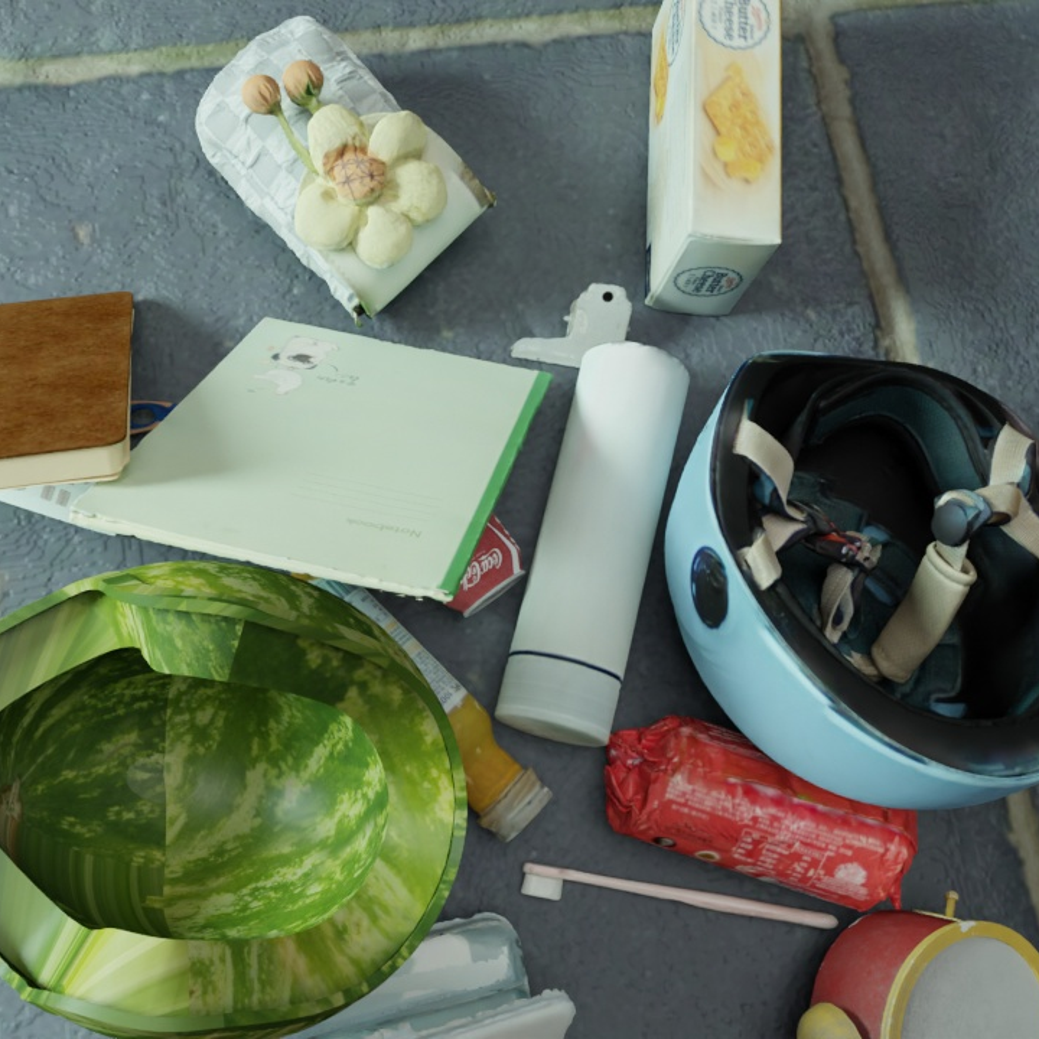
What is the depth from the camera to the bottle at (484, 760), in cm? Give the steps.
Opposite edges: (301, 576), (513, 839)
True size across the line of sight ≈ 18.7 cm
Size in the image = √((513 − 301)² + (839 − 576)²) = 338 px
Focal length ≈ 1320 px
Depth = focal length × true size / size in the image = 1320 × 18.7 / 338 = 73.0 cm
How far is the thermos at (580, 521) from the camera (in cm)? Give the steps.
Opposite edges: (649, 345), (549, 740)
True size across the line of sight ≈ 23.5 cm
Size in the image = √((649 − 549)² + (740 − 345)²) = 407 px
Depth = focal length × true size / size in the image = 1320 × 23.5 / 407 = 76.2 cm
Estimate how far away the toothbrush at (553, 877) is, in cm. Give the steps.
Opposite edges: (526, 877), (834, 927)
True size across the line of sight ≈ 17.5 cm
Size in the image = √((834 − 526)² + (927 − 877)²) = 312 px
Depth = focal length × true size / size in the image = 1320 × 17.5 / 312 = 74.0 cm
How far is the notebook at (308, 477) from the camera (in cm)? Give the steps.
Opposite edges: (77, 497), (464, 574)
True size across the line of sight ≈ 20.5 cm
Size in the image = √((464 − 77)² + (574 − 497)²) = 395 px
Depth = focal length × true size / size in the image = 1320 × 20.5 / 395 = 68.5 cm
